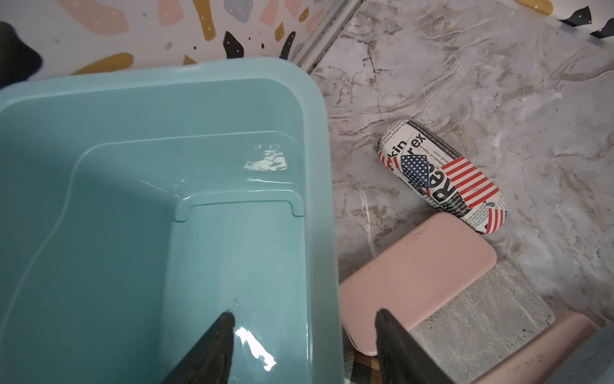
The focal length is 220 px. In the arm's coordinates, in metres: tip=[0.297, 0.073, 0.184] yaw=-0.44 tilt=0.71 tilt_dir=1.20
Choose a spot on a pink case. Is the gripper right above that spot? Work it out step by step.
Pink case: pixel (442, 256)
Spot straight below the gripper: (304, 318)
Error right in the image: about 0.130 m
Error up in the image: about 0.025 m
Image right, in the arm's axes = (cos(yaw), sin(yaw)) = (cos(-0.44), sin(-0.44)) = (0.905, -0.426)
Image up, in the arm's axes = (-sin(yaw), cos(yaw)) = (0.426, 0.905)
Move = error right * image right + error up * image up = 0.130 * (0.905, -0.426) + 0.025 * (0.426, 0.905) = (0.128, -0.033) m
New position = tip + move = (0.297, 0.073) + (0.128, -0.033) = (0.425, 0.040) m
Distance to move = sqrt(0.128^2 + (-0.033)^2) = 0.132 m
Lined up (within 0.02 m)? 0.132 >= 0.02, so no
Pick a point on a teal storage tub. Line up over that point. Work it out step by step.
Teal storage tub: pixel (167, 196)
Spot straight below the gripper: (304, 318)
Error right in the image: about -0.187 m
Error up in the image: about 0.097 m
Image right, in the arm's axes = (cos(yaw), sin(yaw)) = (cos(-0.44), sin(-0.44)) = (0.905, -0.426)
Image up, in the arm's axes = (-sin(yaw), cos(yaw)) = (0.426, 0.905)
Move = error right * image right + error up * image up = -0.187 * (0.905, -0.426) + 0.097 * (0.426, 0.905) = (-0.128, 0.167) m
New position = tip + move = (0.297, 0.073) + (-0.128, 0.167) = (0.169, 0.240) m
Distance to move = sqrt((-0.128)^2 + 0.167^2) = 0.210 m
Lined up before moving (within 0.02 m)? 0.210 >= 0.02, so no
